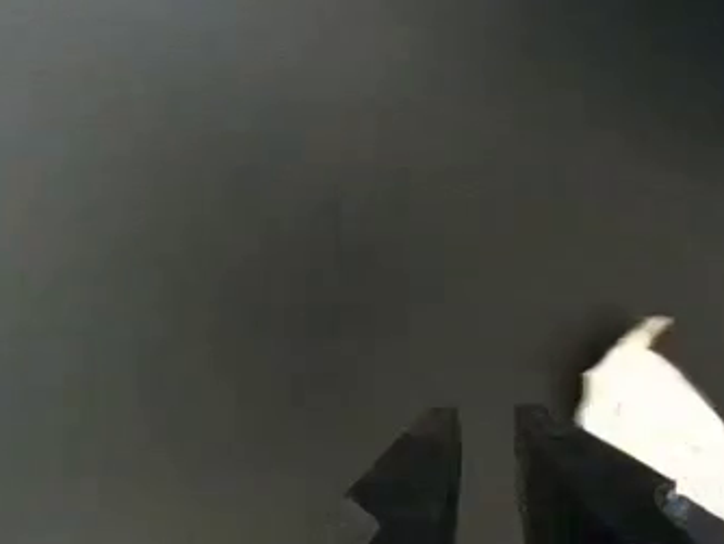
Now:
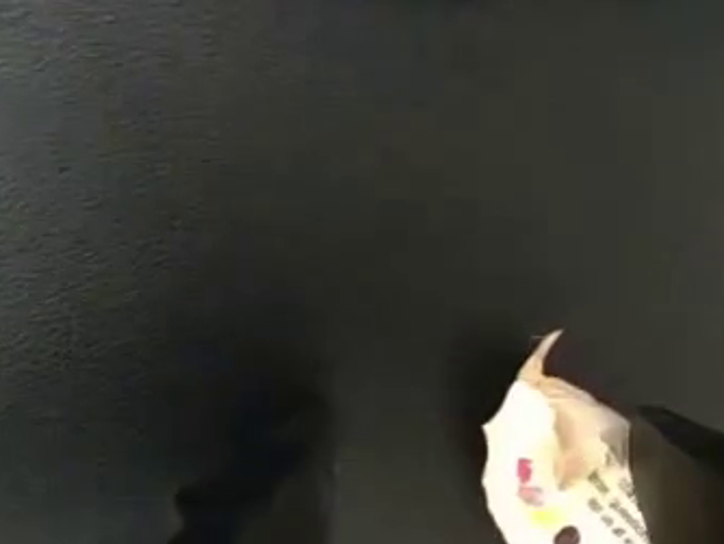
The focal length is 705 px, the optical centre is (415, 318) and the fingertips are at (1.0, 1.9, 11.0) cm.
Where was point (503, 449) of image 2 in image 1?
[605, 393]
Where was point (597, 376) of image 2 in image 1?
[691, 364]
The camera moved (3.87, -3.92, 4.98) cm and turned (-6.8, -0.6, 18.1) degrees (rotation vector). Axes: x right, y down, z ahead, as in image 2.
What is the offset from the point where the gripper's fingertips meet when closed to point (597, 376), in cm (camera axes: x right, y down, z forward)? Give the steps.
In image 1: (691, 364)
Lens distortion: small
With the camera's turn undone = (691, 364) rotated by (6.8, 0.6, -18.1) degrees = (689, 191)
Parallax in y = 191 - 376 = -185 px
Pixels from centre = 191 - 318 = -127 px
Depth = (focal length * move down - pixels from centre * move ahead) / parallax = (705 * (-3.92) - (-127) * 4.98) / (-185) = (-2763.6 - (-632.46)) / (-185) = -2131.14 / (-185) = 11.5 cm
Right of the camera = (x - centre x) * depth / focal length = (597 - 415) * 11.5 / 705 = 3.0 cm
Down from the camera = (y - centre y) * depth / focal length = (376 - 318) * 11.5 / 705 = 0.9 cm
Offset = (right, down, depth) - fingertips = (3.0, 0.9, 11.5) - (1.0, 1.9, 11.0) = (2.0, -1.0, 0.5) cm
If I closed now, would that point be between the fingertips? maybe
